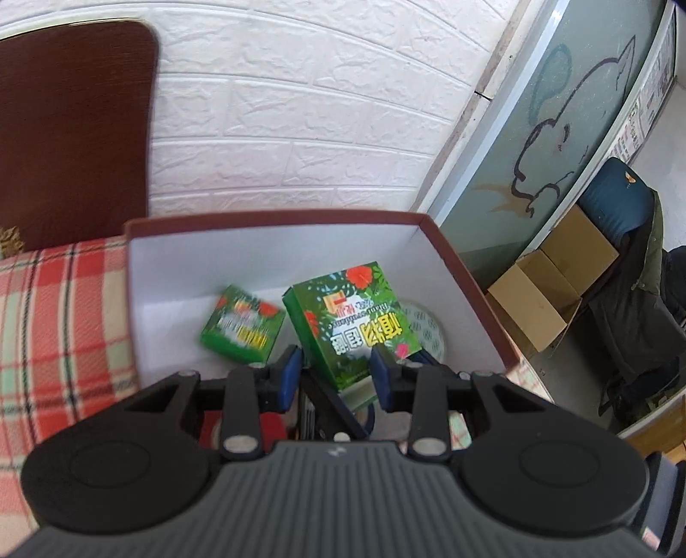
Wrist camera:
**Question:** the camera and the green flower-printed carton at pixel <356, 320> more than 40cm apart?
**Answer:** no

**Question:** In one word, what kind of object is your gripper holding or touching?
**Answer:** Box

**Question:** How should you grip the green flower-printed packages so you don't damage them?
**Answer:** Gently, without crushing the sides

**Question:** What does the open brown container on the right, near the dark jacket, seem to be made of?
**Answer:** Corrugated cardboard

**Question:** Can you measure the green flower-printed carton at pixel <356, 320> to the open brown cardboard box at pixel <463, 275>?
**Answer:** 18cm

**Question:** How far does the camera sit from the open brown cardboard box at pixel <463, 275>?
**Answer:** 30cm

